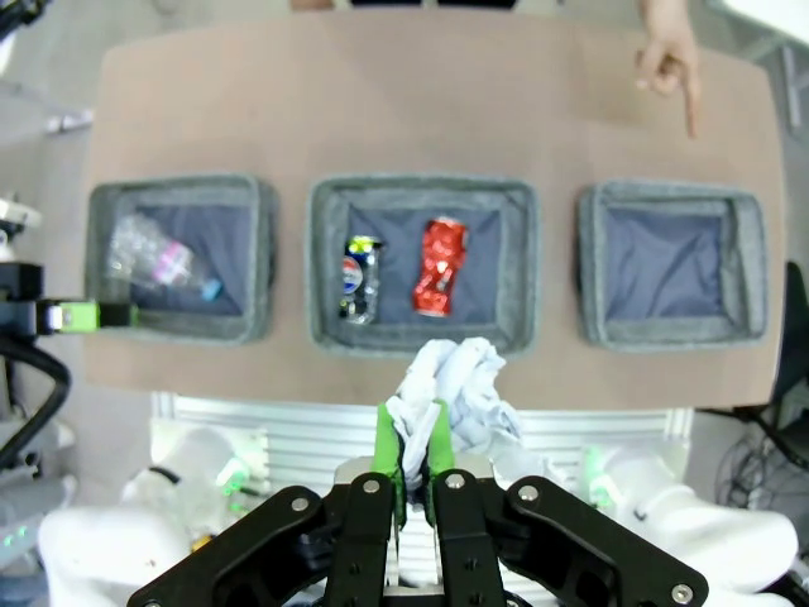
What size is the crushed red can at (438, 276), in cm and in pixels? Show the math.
True size: about 12.6 cm
Opposite edges: (432, 316), (449, 217)
Size in the image = sqrt((449 - 432)^2 + (316 - 217)^2) = 100 px
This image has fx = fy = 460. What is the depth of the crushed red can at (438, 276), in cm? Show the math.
Distance from the camera = focal length * true size / size in the image = 460 * 12.6 / 100 = 58.0 cm
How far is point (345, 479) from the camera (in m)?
0.11
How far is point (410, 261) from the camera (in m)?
0.62
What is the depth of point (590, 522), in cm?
8.7
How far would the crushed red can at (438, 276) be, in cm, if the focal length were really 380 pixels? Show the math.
Distance from the camera = focal length * true size / size in the image = 380 * 12.6 / 100 = 47.9 cm
